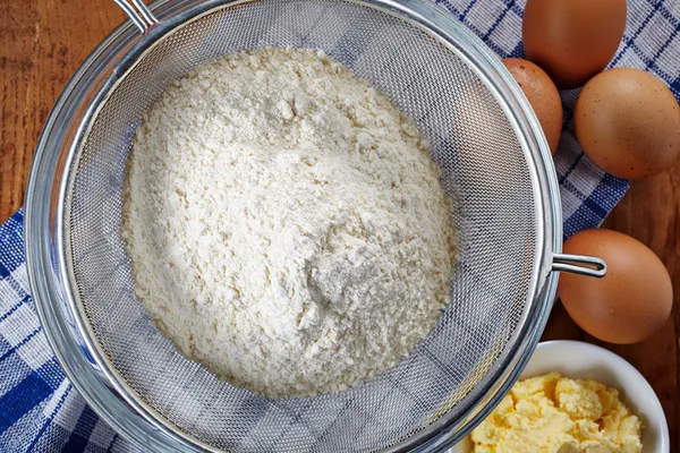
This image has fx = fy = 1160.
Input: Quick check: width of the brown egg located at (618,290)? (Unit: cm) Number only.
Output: 4.4
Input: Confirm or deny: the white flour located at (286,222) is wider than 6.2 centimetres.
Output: yes
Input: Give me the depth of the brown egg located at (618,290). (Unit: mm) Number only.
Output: 482
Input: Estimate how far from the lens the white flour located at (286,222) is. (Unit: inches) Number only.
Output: 17.3
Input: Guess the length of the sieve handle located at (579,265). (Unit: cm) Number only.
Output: 2.0
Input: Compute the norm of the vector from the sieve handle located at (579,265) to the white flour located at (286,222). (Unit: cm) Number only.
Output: 12.4
